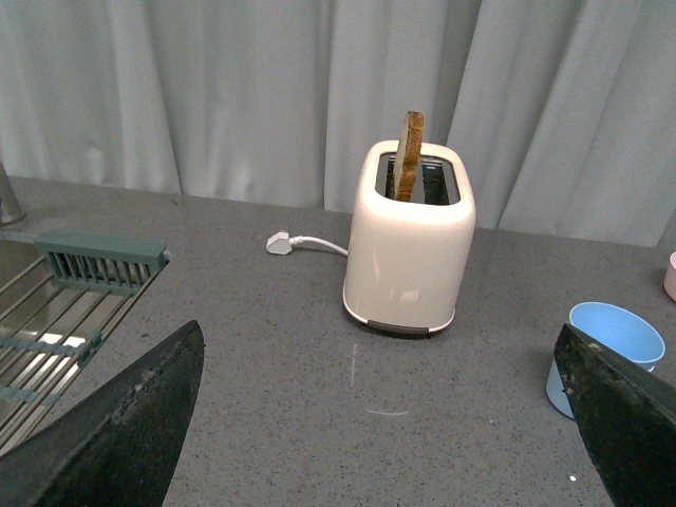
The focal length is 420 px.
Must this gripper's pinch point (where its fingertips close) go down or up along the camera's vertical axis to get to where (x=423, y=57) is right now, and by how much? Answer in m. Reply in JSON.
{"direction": "up", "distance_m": 0.305}

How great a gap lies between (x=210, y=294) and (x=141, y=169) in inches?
14.32

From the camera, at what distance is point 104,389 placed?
0.074 meters

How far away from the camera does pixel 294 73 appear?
0.639 meters

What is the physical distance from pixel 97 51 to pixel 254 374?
1.909ft

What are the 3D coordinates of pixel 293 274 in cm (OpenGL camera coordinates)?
(-6.2, -2.0, -59.5)

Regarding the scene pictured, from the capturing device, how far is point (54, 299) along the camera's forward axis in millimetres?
606

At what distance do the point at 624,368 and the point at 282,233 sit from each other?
22.77 inches

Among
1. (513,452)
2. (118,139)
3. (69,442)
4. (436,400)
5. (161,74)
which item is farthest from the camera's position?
(118,139)

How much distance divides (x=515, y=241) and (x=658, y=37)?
0.327 meters

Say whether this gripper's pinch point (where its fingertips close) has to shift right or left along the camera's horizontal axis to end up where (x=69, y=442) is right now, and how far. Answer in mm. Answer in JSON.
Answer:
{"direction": "left", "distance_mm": 50}

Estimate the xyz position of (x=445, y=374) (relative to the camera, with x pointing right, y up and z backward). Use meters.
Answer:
(0.117, -0.124, -0.456)

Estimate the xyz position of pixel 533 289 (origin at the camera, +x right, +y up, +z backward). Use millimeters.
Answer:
(278, -43, -594)

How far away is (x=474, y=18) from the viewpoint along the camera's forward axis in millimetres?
571

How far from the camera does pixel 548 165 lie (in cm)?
64.3

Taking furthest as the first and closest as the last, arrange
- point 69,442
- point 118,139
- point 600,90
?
point 118,139 > point 600,90 > point 69,442

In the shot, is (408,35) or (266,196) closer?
(408,35)

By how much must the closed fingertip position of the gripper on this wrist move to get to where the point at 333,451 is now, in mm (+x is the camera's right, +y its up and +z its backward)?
(-14, -153, -274)

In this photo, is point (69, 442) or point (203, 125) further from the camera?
point (203, 125)

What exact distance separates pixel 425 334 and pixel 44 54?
0.729 meters

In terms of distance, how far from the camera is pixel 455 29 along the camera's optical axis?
582 millimetres

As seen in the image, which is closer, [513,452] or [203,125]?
[513,452]

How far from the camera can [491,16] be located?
0.545 meters

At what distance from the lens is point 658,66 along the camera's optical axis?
0.561 m

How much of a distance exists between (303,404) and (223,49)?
0.530 meters

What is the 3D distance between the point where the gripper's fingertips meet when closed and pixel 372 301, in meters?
0.374

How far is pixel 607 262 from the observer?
2.181ft
